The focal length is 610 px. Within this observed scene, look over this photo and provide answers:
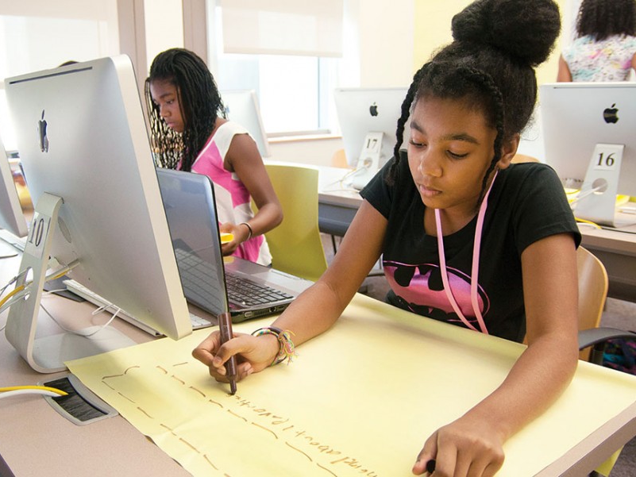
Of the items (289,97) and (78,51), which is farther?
(289,97)

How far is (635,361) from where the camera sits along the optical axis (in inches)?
89.6

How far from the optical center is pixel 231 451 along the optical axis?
2.24 ft

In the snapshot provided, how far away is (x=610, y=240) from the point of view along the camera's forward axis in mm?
1727

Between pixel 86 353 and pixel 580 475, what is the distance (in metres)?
0.72

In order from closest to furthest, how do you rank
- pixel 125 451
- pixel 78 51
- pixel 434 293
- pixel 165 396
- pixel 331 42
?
pixel 125 451, pixel 165 396, pixel 434 293, pixel 78 51, pixel 331 42

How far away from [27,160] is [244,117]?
202cm

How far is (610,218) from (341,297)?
1.18m

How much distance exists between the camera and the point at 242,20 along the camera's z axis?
13.5ft

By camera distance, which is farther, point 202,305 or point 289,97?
point 289,97

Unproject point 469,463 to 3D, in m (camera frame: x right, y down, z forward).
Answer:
(0.15, 0.23, 0.62)

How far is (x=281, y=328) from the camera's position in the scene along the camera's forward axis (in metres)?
0.97

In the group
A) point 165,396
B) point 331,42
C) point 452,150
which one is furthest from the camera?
point 331,42

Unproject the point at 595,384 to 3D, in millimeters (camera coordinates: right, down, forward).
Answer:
(382, 201, 852)

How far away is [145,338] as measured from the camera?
40.2 inches

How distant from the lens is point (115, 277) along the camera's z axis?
0.85 m

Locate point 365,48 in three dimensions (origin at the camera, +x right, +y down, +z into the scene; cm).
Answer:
(38, -154, 491)

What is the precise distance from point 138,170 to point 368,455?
0.41 metres

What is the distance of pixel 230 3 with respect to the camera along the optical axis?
405 centimetres

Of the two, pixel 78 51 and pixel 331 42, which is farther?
pixel 331 42

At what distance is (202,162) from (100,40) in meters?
2.19

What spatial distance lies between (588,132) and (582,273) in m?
0.80

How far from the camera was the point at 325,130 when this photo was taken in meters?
5.09
